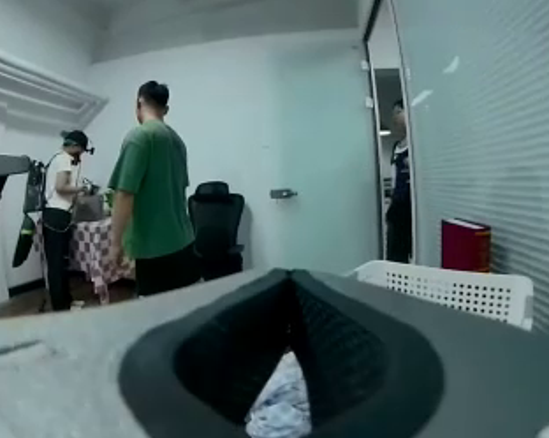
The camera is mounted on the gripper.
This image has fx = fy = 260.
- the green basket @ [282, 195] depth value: not in the image
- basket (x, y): [447, 289]
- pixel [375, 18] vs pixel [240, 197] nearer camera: pixel [375, 18]
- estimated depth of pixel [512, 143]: 50.4 centimetres
